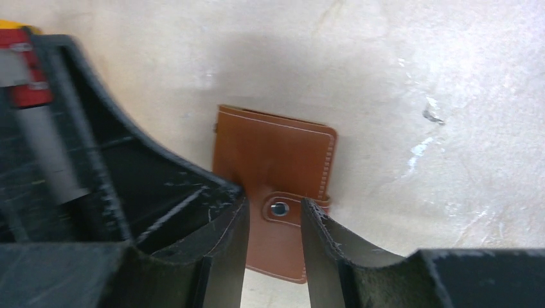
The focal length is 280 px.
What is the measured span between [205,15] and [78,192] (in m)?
0.136

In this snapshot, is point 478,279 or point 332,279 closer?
point 478,279

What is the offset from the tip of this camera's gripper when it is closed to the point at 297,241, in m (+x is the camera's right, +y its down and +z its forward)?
(0.014, 0.026, 0.026)

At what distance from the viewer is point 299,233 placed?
0.564ft

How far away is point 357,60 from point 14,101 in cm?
14.8

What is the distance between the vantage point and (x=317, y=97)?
169 millimetres

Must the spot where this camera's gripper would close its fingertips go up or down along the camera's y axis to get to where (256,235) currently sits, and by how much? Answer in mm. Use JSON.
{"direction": "down", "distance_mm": 24}

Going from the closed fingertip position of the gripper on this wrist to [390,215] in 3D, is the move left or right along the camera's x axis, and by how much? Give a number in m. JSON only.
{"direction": "right", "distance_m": 0.072}

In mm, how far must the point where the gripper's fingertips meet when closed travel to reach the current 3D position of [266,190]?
25

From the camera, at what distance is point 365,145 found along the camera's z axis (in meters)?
0.167

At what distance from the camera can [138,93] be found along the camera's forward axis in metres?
0.204

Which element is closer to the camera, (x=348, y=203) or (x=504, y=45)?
(x=504, y=45)

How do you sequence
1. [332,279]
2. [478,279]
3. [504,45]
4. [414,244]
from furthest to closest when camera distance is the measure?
[414,244] > [504,45] > [332,279] > [478,279]

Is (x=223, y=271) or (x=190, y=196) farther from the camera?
(x=190, y=196)

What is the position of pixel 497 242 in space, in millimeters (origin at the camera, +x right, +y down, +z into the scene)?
(127, 49, 159)

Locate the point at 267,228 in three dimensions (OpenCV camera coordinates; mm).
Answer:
(-7, 45, 176)

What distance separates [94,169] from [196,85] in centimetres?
11.2

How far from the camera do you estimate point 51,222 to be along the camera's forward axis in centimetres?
8.1

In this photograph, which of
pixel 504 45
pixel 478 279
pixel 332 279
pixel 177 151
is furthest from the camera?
pixel 177 151

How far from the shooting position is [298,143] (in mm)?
159

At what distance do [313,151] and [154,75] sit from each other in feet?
0.417

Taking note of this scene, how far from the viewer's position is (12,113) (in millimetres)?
73

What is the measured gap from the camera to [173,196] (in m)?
0.134

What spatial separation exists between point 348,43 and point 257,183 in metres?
0.097

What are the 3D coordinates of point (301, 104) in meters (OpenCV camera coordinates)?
(0.015, -0.033, 0.173)

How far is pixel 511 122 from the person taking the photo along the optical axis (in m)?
0.144

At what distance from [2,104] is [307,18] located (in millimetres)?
142
